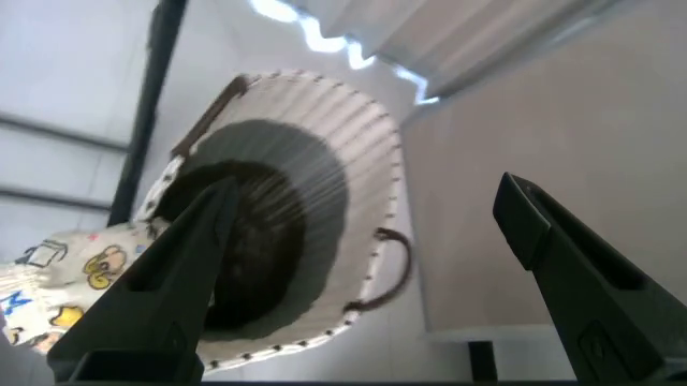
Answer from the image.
I'd like the distance from the camera to the point at (405, 87). Give it in mm. Format: JSON
Answer: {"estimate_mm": 1478}
Depth to the point at (243, 17), please. Give it in mm. Format: JSON
Answer: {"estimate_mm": 1083}
Does the point at (41, 116) or the point at (624, 171) sit farther from the camera? Format: JSON
Answer: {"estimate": "point at (624, 171)"}
I need to know: is the point at (454, 131) nearer the camera than the point at (61, 62) is? Format: JSON
Answer: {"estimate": false}
distance camera the point at (244, 181)
Give it in mm. Format: JSON
Answer: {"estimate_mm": 823}
